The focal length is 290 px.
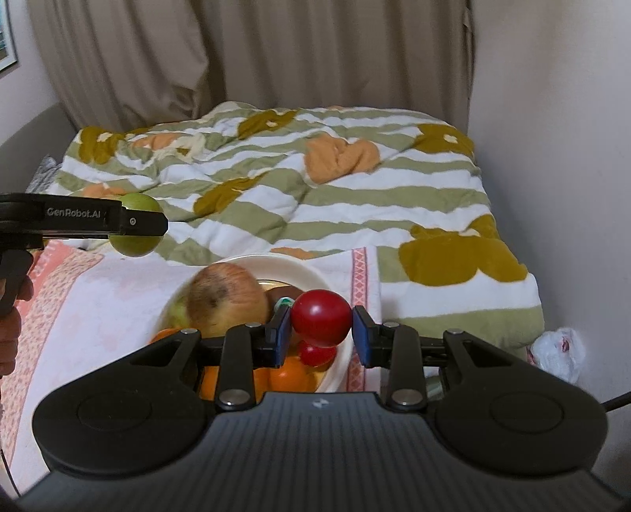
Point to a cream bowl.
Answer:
(347,351)

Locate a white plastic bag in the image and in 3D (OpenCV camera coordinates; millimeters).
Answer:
(560, 353), at (515, 236, 438)

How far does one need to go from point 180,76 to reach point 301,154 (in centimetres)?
77.6

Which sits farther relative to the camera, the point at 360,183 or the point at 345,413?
the point at 360,183

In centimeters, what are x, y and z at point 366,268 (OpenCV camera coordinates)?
(5.5, 2.9, 34.1)

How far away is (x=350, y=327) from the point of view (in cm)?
13.7

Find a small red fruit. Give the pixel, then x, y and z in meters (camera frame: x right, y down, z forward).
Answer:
(318, 355), at (-0.001, 0.096, 0.239)

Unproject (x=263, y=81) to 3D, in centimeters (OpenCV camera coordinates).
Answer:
(-25.8, -74.4, 119.7)

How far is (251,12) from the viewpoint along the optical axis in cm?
92.9

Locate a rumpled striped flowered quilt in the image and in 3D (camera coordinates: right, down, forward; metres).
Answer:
(316, 197), at (-0.008, -0.116, 0.748)

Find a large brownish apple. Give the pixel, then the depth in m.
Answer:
[227, 299], 0.213 m

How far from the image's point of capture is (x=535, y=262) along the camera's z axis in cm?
65.0

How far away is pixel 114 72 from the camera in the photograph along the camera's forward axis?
0.991 m

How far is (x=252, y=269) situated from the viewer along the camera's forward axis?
324 mm

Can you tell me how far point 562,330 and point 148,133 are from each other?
1.603 meters

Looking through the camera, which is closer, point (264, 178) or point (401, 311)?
point (401, 311)

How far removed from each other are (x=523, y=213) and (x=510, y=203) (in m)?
0.086

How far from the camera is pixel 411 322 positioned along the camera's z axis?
1.366 feet

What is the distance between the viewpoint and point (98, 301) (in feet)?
1.097

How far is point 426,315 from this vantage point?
413mm

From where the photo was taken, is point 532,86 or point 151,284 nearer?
point 151,284

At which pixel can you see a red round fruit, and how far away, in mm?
[322,317], 131 mm

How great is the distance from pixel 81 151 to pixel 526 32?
1620 mm
